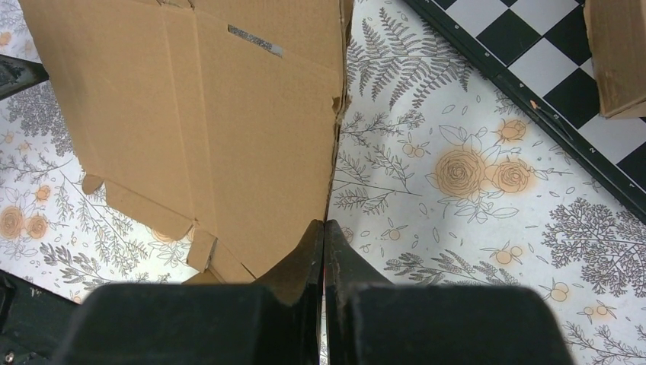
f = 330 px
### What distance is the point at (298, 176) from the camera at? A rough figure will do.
7 inches

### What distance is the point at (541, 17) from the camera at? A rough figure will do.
10 inches

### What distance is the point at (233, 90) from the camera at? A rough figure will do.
8 inches

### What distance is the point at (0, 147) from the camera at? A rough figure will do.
16 inches

